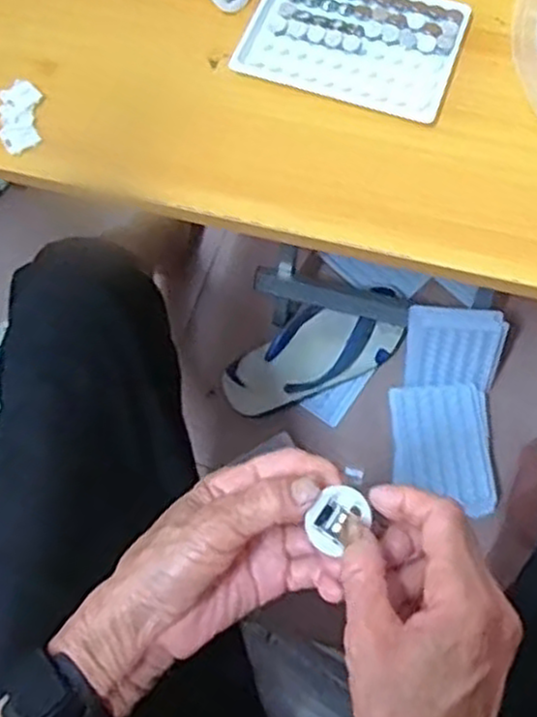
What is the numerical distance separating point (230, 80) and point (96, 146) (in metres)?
0.09

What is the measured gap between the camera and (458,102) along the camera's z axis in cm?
41.6

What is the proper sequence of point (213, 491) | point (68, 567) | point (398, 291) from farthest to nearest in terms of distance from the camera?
1. point (398, 291)
2. point (68, 567)
3. point (213, 491)

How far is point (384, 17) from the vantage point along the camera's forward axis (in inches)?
17.01

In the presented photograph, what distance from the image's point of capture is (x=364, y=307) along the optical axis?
2.729 ft

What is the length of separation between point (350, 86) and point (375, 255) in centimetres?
11.1

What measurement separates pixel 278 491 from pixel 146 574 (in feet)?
0.24

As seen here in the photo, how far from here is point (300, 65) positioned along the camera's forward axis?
1.410ft

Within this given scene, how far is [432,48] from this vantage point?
42.4cm

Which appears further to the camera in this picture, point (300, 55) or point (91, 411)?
point (91, 411)

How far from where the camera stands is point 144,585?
375 millimetres

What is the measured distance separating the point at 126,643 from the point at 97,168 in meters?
0.25

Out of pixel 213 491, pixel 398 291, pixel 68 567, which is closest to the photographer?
pixel 213 491

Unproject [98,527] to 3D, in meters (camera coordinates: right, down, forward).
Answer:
(-0.106, 0.101, 0.489)

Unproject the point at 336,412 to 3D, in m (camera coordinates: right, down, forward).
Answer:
(0.077, 0.057, 0.864)

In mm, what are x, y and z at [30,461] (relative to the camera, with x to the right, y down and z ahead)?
(-149, 61, 485)

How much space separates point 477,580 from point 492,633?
0.069ft

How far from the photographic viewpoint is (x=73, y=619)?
384 mm

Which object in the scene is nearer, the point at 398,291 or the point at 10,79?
the point at 10,79

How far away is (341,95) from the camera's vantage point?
0.42 metres

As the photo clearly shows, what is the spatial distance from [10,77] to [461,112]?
27.1cm

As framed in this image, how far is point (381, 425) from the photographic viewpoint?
2.863ft

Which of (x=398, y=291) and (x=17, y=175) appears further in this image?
(x=398, y=291)
